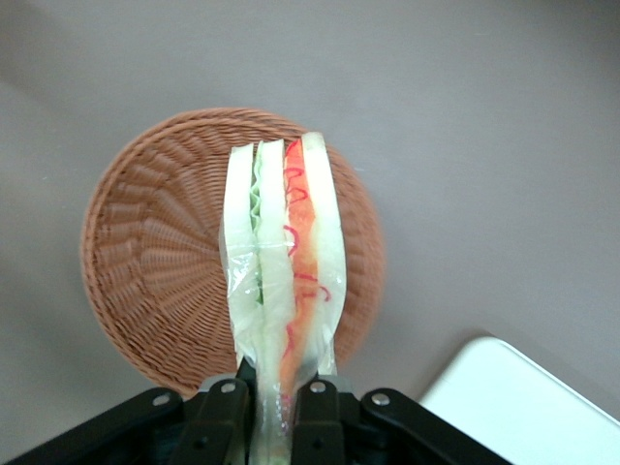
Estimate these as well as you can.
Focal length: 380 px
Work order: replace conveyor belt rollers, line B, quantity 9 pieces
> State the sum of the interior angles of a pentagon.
540 degrees
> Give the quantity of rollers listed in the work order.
9 pieces
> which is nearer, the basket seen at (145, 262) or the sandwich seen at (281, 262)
The sandwich
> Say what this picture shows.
A black gripper holds a sandwich in clear wrapping over a round wicker basket on a grey surface.
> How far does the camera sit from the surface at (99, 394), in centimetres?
44.1 centimetres
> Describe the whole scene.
Seen from above, a round reddish-brown wicker basket sits on a plain grey surface. A black gripper reaches in from the bottom edge with a clear-wrapped sandwich that has green and orange-red filling. Part of a smooth white object with a rounded corner is visible at the lower right.
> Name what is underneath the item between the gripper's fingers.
A round wicker basket
